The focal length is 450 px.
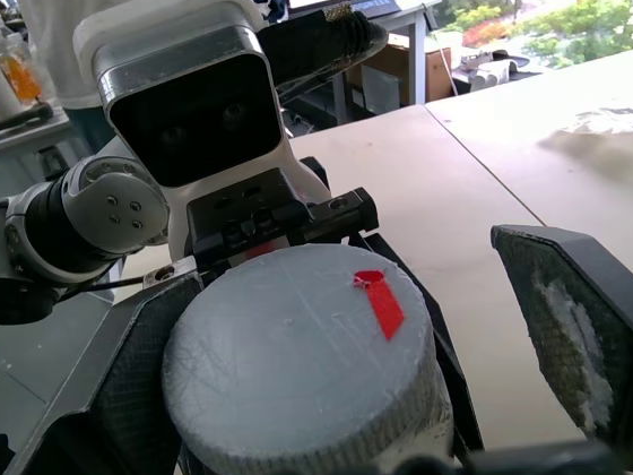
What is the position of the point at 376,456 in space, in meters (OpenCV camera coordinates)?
(0.009, 0.034, 0.069)

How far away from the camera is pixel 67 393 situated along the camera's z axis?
61mm

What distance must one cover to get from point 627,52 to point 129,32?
31.09 inches

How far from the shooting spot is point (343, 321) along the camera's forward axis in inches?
3.14

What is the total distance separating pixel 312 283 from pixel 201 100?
0.051 m

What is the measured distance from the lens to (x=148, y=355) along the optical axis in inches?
2.93

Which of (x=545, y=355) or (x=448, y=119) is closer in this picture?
(x=545, y=355)

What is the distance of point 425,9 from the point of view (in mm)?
1128

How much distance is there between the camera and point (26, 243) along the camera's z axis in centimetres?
24.2

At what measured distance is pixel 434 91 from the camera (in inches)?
51.61

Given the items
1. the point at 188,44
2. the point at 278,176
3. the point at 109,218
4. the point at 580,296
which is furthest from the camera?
the point at 109,218

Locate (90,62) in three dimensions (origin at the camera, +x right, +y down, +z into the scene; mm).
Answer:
(-54, -42, 106)

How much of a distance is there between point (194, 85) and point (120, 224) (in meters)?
0.150

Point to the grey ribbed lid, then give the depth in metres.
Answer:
(303, 371), 0.075 metres

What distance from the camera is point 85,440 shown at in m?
0.060

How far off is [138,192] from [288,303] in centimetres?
16.3

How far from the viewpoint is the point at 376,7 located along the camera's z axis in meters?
1.162

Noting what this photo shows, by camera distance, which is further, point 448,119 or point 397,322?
point 448,119
